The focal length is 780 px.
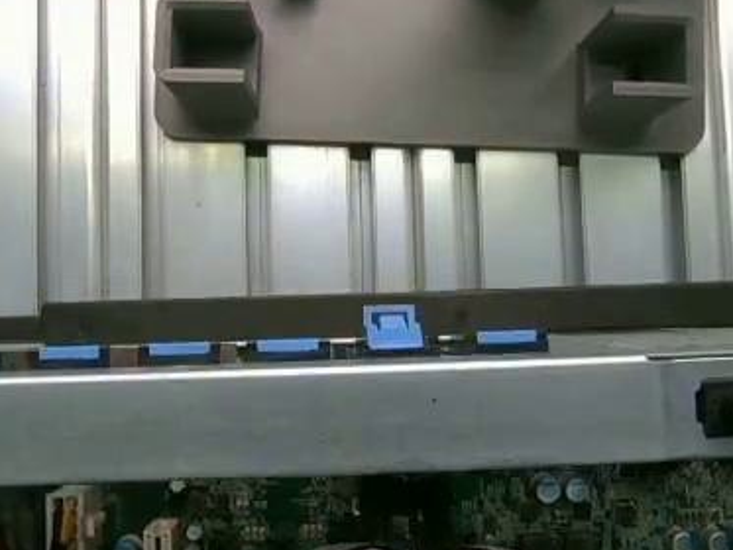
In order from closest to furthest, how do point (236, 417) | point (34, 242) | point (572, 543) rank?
point (236, 417) → point (572, 543) → point (34, 242)

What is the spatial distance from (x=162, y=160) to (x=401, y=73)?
3.81 inches

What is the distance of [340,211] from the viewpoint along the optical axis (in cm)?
29.4

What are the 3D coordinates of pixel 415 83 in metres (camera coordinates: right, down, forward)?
(0.019, -0.073, 0.294)

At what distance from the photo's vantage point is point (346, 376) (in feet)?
0.401

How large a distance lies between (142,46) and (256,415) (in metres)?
0.217

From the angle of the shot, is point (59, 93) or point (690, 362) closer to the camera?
point (690, 362)

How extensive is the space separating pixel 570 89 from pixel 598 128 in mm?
18

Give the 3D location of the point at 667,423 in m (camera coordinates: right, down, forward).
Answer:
(0.048, 0.024, 0.123)

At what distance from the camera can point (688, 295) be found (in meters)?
0.276

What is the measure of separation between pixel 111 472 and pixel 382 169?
0.194m

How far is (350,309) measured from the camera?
276 millimetres

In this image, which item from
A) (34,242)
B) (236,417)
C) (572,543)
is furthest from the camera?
(34,242)

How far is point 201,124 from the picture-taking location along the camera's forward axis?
29.1 centimetres

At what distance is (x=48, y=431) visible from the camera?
0.395 feet

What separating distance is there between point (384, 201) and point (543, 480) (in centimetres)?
11.6

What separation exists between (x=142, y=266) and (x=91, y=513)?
0.294ft

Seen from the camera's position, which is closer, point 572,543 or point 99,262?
point 572,543

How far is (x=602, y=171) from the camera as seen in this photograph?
0.974 feet

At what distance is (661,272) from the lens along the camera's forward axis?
294 millimetres

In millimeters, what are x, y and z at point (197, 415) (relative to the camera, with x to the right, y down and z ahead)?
(-26, 22, 121)

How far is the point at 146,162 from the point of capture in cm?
29.2

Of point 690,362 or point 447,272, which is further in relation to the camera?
point 447,272
